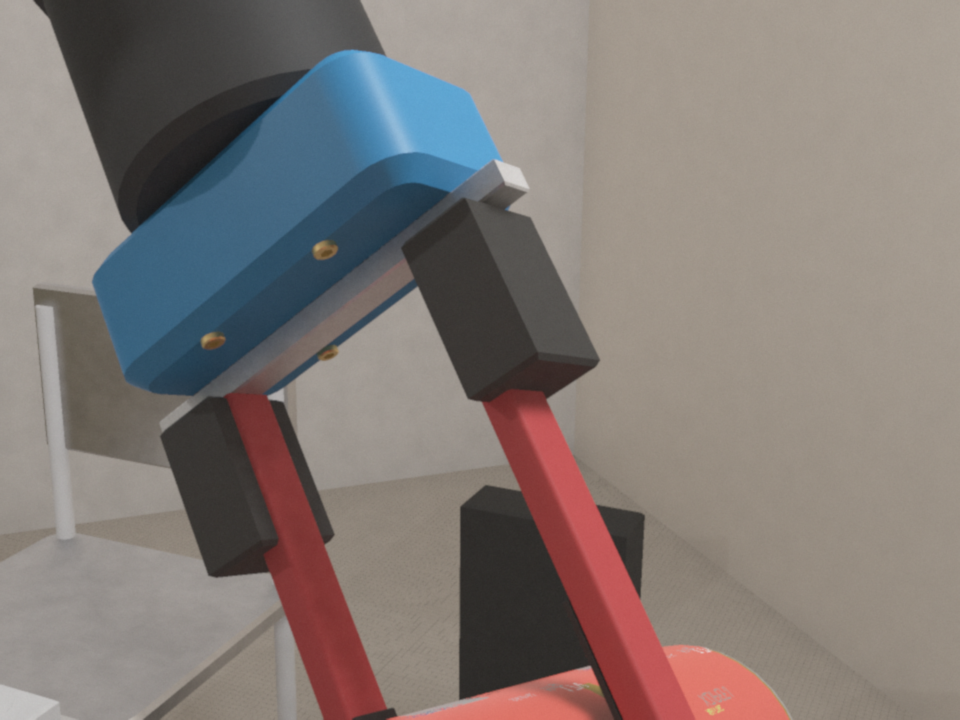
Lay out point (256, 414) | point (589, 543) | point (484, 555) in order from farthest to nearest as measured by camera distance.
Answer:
point (484, 555)
point (256, 414)
point (589, 543)

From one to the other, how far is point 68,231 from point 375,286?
2817 mm

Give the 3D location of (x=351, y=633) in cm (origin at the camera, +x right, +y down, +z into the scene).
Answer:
(-2.6, 5.6, 26.5)

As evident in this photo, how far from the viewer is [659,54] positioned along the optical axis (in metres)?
2.940

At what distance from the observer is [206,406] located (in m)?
0.272

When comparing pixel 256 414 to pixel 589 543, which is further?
pixel 256 414

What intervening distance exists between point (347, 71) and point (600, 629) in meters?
0.113

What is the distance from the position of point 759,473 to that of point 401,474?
1.045m

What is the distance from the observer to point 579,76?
3.278 m

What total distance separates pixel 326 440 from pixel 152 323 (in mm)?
3049

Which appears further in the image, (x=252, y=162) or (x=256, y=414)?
(x=256, y=414)

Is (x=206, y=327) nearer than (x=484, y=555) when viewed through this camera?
Yes

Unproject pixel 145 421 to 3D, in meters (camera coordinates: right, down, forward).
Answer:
(-0.476, 0.088, 1.832)

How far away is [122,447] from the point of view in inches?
73.29

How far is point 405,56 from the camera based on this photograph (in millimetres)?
3093

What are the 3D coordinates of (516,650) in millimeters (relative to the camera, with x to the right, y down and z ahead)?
(45, 356, 1574)

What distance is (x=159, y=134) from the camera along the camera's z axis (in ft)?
0.833

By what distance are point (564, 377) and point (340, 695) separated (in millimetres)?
77

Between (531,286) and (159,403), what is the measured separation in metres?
1.642

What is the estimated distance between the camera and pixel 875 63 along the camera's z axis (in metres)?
2.259

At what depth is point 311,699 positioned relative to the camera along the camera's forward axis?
7.773ft

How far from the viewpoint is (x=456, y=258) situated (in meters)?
0.238

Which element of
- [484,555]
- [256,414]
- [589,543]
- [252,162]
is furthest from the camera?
[484,555]
